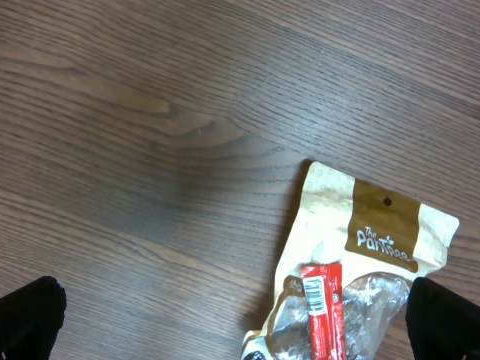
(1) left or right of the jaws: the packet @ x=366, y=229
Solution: Right
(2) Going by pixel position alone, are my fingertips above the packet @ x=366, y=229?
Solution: No
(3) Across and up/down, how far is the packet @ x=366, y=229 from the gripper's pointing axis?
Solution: 112 mm to the right, then 80 mm down
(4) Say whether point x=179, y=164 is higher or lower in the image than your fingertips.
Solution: Higher
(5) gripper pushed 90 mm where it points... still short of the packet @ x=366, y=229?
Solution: Yes
